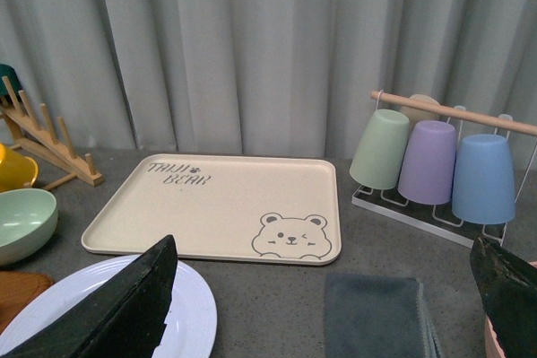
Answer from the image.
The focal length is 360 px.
In the wrist camera image, pointing straight at the grey cloth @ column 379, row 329 requires the gripper to move down.
In the camera picture, the vertical way to aim at the plate @ column 184, row 350 is down.
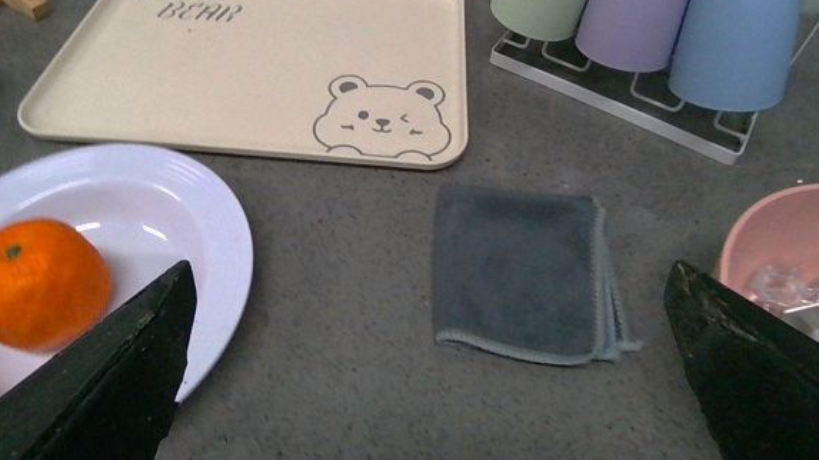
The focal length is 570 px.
In the wrist camera image, pointing straight at the orange requires the gripper to move down.
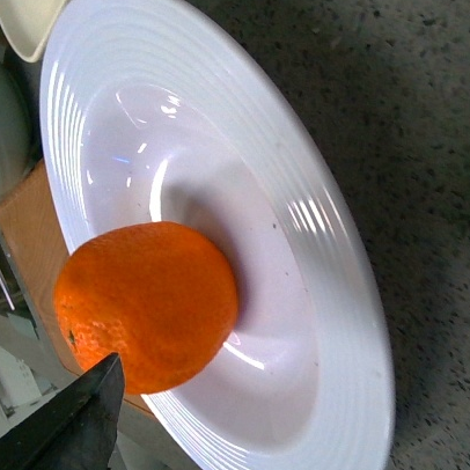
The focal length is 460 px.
In the wrist camera image, pointing straight at the plate @ column 166, row 125 requires the gripper to move up.
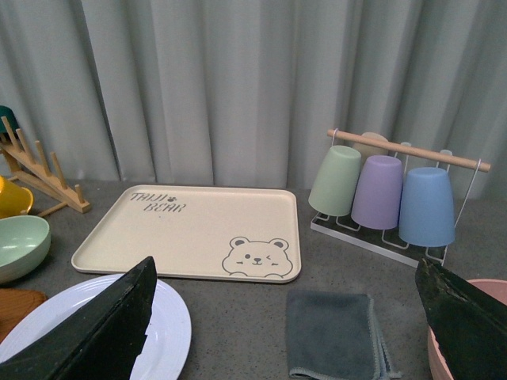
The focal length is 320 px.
In the wrist camera image, pointing straight at the grey cloth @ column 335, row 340 requires the gripper to move down.
